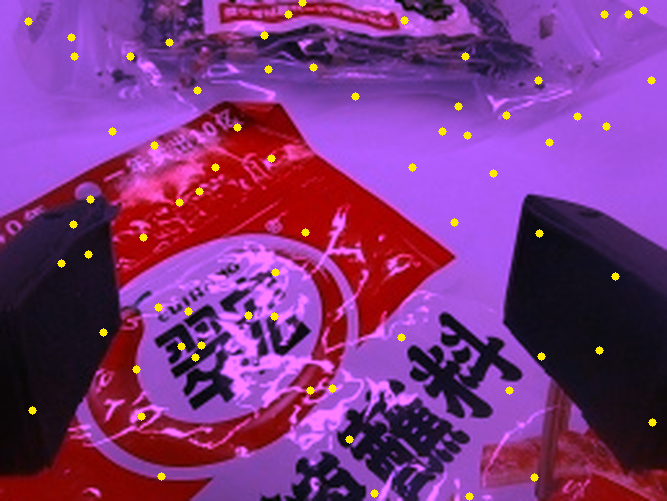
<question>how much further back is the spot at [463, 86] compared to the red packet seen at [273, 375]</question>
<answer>Depth difference is 8.0 centimeters.</answer>
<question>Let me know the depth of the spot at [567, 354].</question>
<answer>Around 9.8 centimeters.</answer>
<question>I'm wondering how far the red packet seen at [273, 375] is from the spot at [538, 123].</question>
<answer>My estimate is 16.8 centimeters.</answer>
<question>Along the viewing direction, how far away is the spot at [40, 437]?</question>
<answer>7.3 centimeters.</answer>
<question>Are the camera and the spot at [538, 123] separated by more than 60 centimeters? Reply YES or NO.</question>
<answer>NO</answer>
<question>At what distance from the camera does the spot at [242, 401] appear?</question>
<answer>The depth is 14.6 centimeters.</answer>
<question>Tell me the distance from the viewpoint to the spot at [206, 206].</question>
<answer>It's 18.2 centimeters away.</answer>
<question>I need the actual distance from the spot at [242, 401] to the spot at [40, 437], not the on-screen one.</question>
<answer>Somewhere around 7.5 centimeters.</answer>
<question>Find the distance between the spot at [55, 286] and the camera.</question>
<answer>It's about 7.8 centimeters away.</answer>
